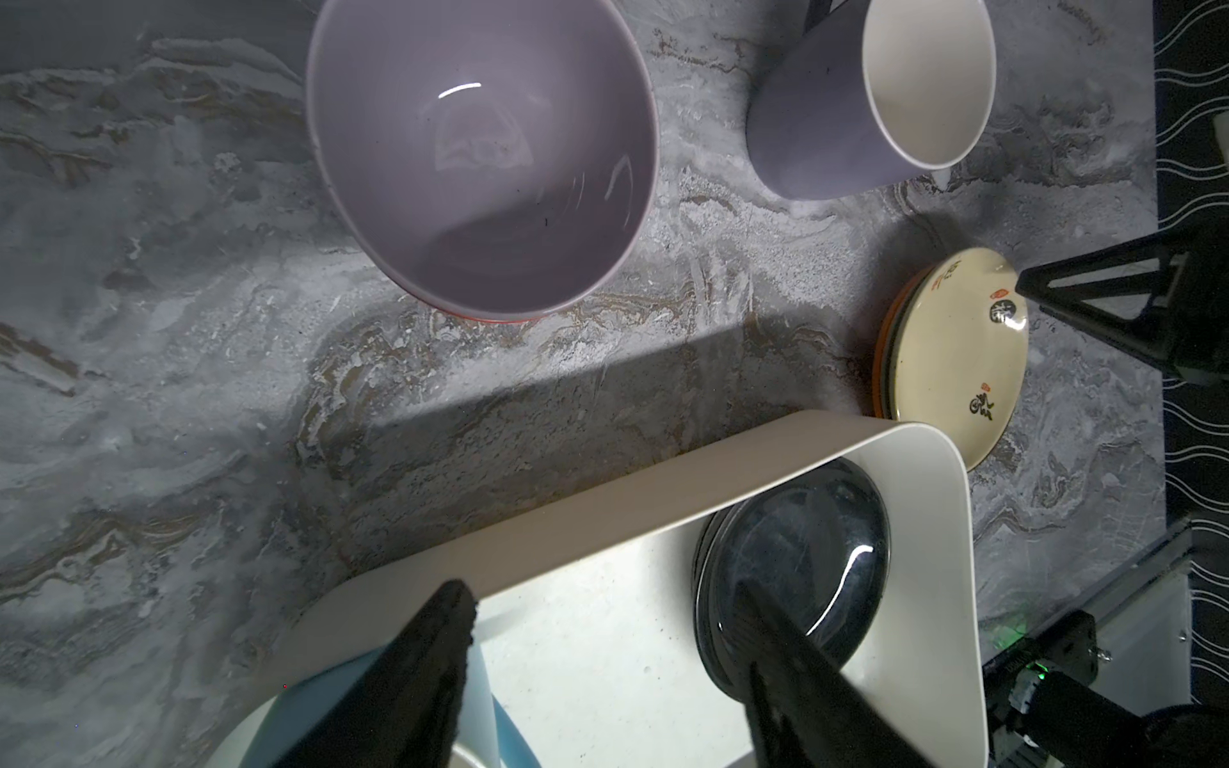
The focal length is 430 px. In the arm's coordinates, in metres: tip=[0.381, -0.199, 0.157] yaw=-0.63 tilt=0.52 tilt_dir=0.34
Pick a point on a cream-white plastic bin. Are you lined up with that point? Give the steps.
Cream-white plastic bin: pixel (612, 606)
Going straight down, the gripper lands at: (515, 447)
Offset right in the image ≈ 0.056 m
Offset up in the image ≈ -0.094 m
Image right, in the arm's axes = (cos(yaw), sin(yaw)) = (cos(-0.63), sin(-0.63)) = (0.808, -0.589)
Image up, in the arm's axes = (-sin(yaw), cos(yaw)) = (0.589, 0.808)
Move = offset right * image right + offset up * image up = 0.056 * (0.808, -0.589) + (-0.094) * (0.589, 0.808) = (-0.010, -0.109) m
Goal = tip + move = (0.381, -0.199) + (-0.010, -0.109) = (0.371, -0.308) m
Length of the move = sqrt((-0.010)^2 + (-0.109)^2) = 0.109 m
Lined up (within 0.02 m)? 0.109 >= 0.02, so no
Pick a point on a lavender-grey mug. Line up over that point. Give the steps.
Lavender-grey mug: pixel (868, 113)
Going straight down, the gripper lands at: (515, 447)
Offset right in the image ≈ 0.143 m
Offset up in the image ≈ 0.146 m
Image right, in the arm's axes = (cos(yaw), sin(yaw)) = (cos(-0.63), sin(-0.63)) = (0.808, -0.589)
Image up, in the arm's axes = (-sin(yaw), cos(yaw)) = (0.589, 0.808)
Move = offset right * image right + offset up * image up = 0.143 * (0.808, -0.589) + 0.146 * (0.589, 0.808) = (0.202, 0.034) m
Goal = tip + move = (0.381, -0.199) + (0.202, 0.034) = (0.583, -0.165) m
Length of the move = sqrt(0.202^2 + 0.034^2) = 0.205 m
Lined up already (within 0.02 m)? 0.205 >= 0.02, so no
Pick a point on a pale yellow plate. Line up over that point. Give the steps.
Pale yellow plate: pixel (962, 340)
Going straight down, the gripper lands at: (515, 447)
Offset right in the image ≈ 0.330 m
Offset up in the image ≈ 0.054 m
Image right, in the arm's axes = (cos(yaw), sin(yaw)) = (cos(-0.63), sin(-0.63)) = (0.808, -0.589)
Image up, in the arm's axes = (-sin(yaw), cos(yaw)) = (0.589, 0.808)
Move = offset right * image right + offset up * image up = 0.330 * (0.808, -0.589) + 0.054 * (0.589, 0.808) = (0.298, -0.151) m
Goal = tip + move = (0.381, -0.199) + (0.298, -0.151) = (0.679, -0.350) m
Length of the move = sqrt(0.298^2 + (-0.151)^2) = 0.334 m
Lined up already (within 0.02 m)? 0.334 >= 0.02, so no
